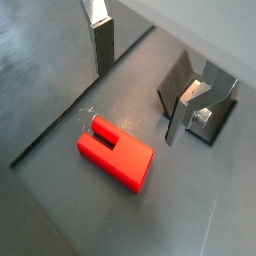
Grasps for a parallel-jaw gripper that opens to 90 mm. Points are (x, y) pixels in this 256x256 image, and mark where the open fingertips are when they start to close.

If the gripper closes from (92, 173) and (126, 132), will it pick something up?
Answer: Yes

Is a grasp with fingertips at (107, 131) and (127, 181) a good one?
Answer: No

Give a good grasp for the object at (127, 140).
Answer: [[101, 180], [127, 132]]

